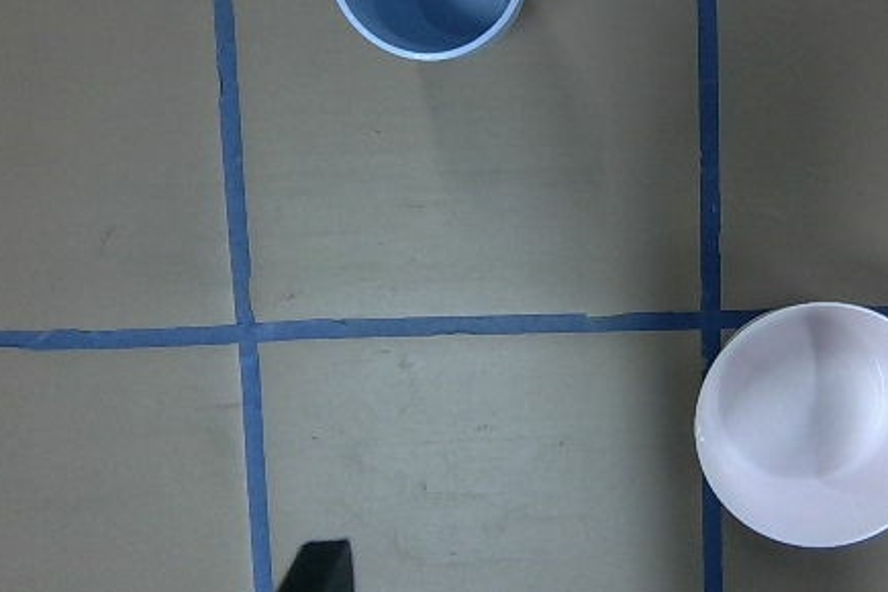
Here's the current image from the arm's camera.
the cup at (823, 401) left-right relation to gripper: right
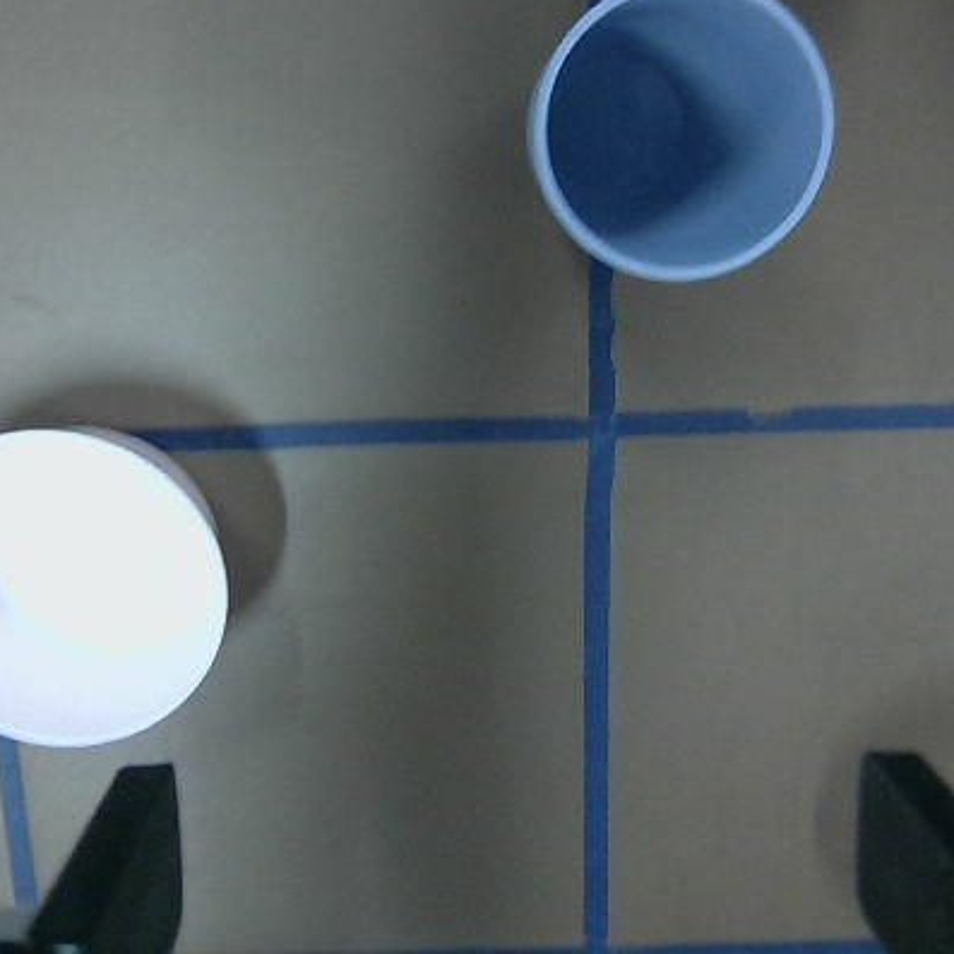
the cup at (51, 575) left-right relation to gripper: left
